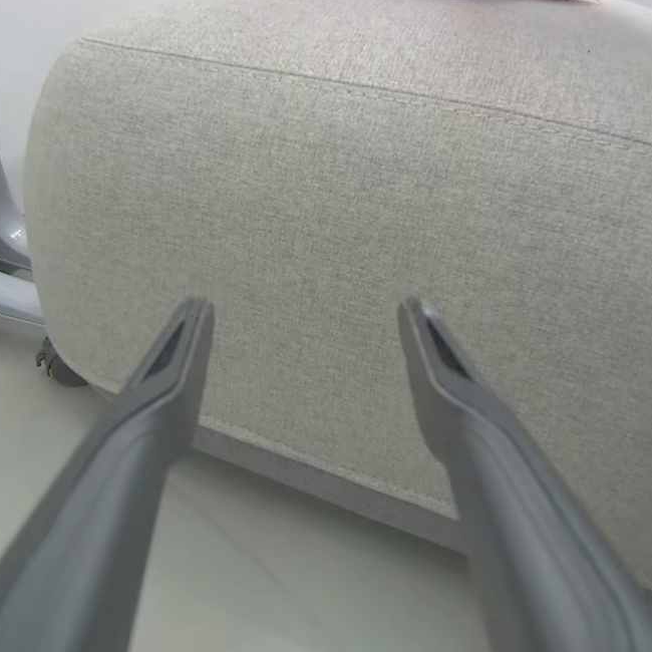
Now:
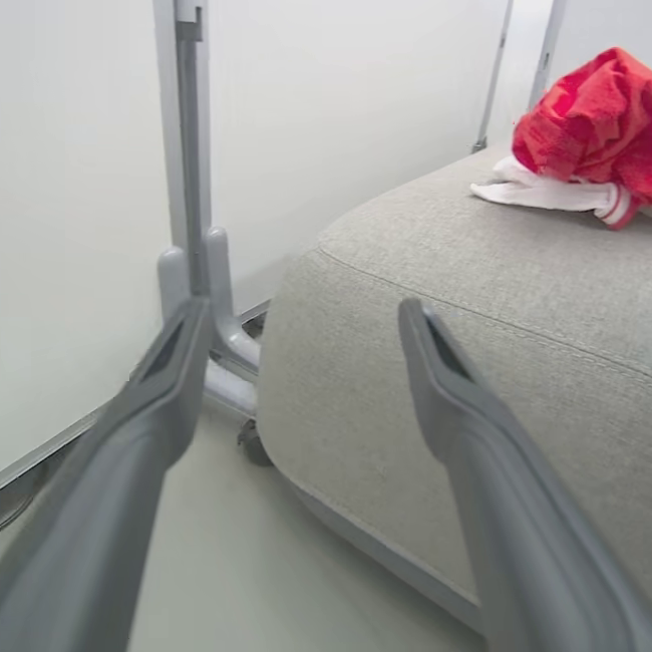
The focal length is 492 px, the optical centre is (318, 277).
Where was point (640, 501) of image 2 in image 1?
[535, 284]
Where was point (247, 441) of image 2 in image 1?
[48, 360]
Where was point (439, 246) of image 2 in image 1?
[252, 12]
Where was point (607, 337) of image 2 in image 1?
[480, 83]
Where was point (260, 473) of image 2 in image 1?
[72, 395]
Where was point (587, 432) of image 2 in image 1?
[466, 207]
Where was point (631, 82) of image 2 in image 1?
out of view
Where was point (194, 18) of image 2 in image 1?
out of view
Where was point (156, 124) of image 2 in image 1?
out of view
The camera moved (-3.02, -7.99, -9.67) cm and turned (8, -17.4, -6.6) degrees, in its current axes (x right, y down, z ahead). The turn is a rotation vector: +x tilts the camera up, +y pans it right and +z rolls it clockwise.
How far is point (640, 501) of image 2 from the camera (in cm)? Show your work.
Match in image 1: (535, 284)
Lens distortion: too large to triangulate
Depth ≈ 26.4 cm
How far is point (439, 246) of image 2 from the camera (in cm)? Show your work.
Match in image 1: (252, 12)
Lens distortion: small
Corrected for the turn = (252, 12) rotated by (-8, 17.4, 6.6) degrees = (428, 95)
Parallax in y = 95 - 246 = -151 px
Pixels from centre = 95 - 277 = -182 px
Depth = (focal length * move down - pixels from centre * move ahead) / parallax = (492 * (-7.99) - (-182) * (-9.67)) / (-151) = (-3931.08 - 1759.94) / (-151) = -5691.02 / (-151) = 37.7 cm
